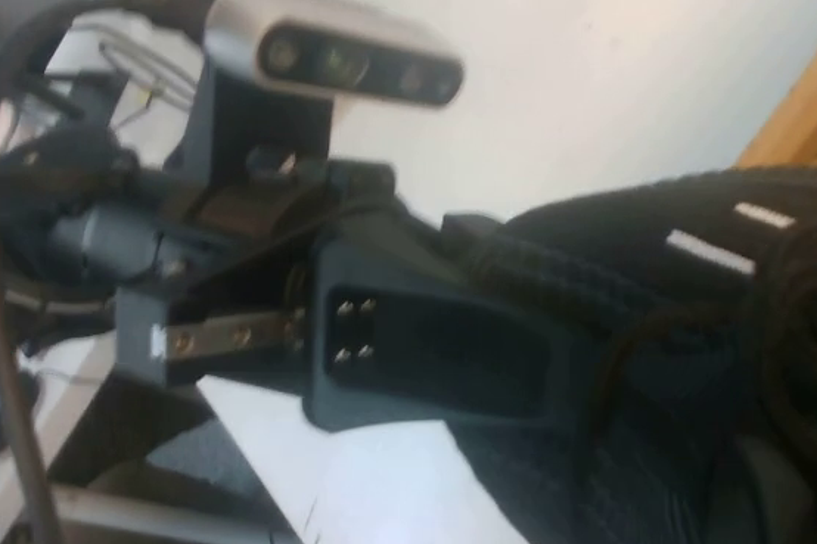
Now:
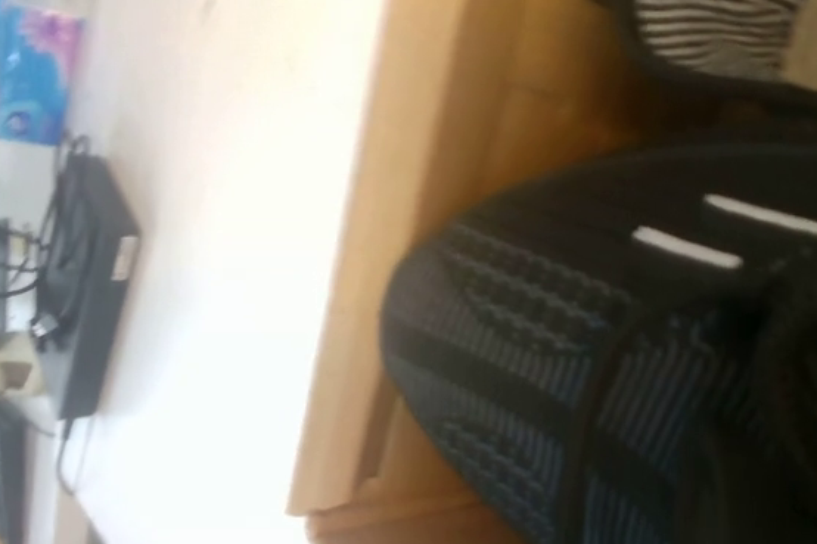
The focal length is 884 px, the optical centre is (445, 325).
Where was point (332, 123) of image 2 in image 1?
[595, 56]
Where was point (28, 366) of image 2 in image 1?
hidden
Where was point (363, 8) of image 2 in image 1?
out of view
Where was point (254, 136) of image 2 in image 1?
[499, 51]
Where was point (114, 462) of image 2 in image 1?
hidden
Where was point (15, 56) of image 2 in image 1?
out of view
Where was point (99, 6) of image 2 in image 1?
out of view
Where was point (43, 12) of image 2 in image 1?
out of view
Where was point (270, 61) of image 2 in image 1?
out of view
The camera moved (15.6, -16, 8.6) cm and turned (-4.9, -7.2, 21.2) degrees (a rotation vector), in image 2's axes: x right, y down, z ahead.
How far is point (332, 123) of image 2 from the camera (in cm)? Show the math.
Same point in image 1: (595, 56)
Lens distortion: small
With the camera's turn undone = (595, 56) rotated by (4.9, 7.2, -21.2) degrees = (587, -94)
Shift in x = 587 - 332 = 255 px
Pixels from centre = 587 - 445 = 142 px
Depth = (focal length * move right - pixels from centre * move ahead) / shift = (884 * 15.6 - 142 * 8.6) / 255 = (13790.4 - 1221.2) / 255 = 12569.2 / 255 = 49.3 cm
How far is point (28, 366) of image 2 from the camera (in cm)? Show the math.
Same point in image 1: hidden, so can't triangulate
Estimated depth: about 93.4 cm
